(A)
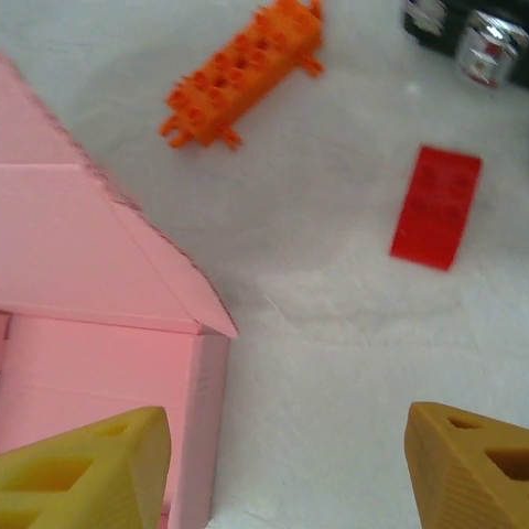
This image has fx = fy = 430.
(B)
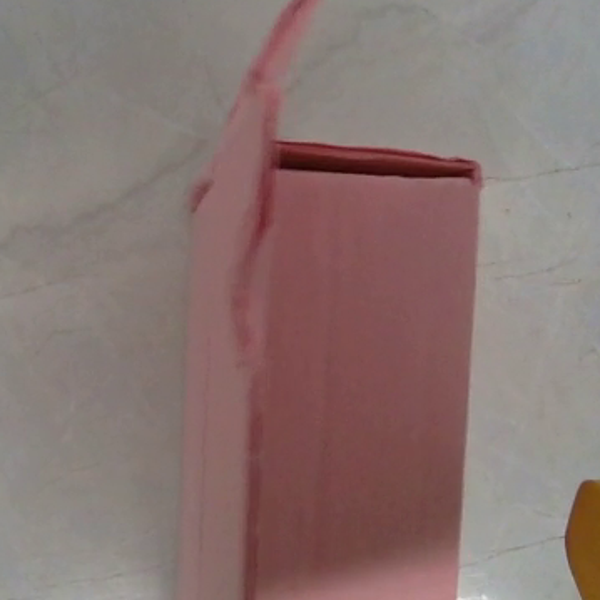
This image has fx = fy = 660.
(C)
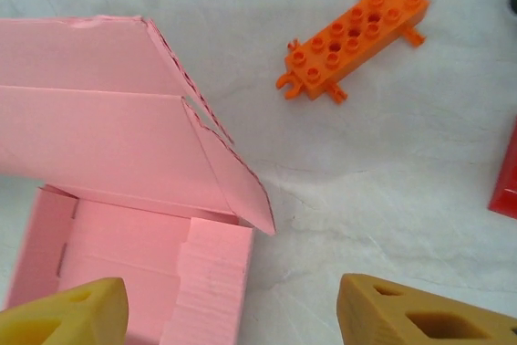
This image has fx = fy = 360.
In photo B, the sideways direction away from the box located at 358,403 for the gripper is left.
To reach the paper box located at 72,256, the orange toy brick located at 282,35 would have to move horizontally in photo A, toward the left.
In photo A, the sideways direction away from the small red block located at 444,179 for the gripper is left.
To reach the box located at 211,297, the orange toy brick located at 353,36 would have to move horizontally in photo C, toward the left.
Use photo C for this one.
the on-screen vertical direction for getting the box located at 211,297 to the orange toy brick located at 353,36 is up
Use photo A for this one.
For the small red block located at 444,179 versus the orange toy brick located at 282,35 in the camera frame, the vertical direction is down.
